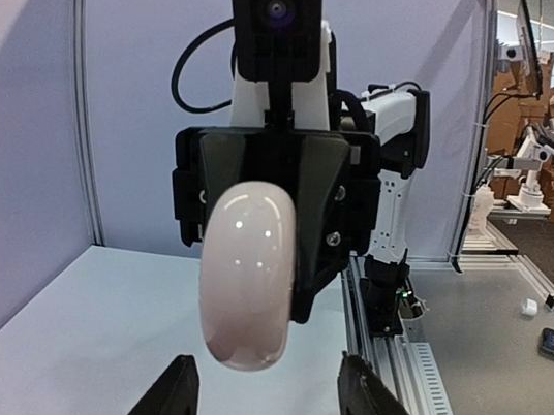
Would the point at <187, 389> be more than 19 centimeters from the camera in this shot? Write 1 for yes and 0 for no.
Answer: 0
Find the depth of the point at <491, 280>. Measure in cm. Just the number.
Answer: 80.5
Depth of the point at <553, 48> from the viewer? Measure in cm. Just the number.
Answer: 298.6
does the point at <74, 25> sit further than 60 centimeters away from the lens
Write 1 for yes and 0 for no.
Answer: 1
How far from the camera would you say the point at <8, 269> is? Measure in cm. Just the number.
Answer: 60.3
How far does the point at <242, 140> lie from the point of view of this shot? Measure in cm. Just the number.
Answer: 14.9
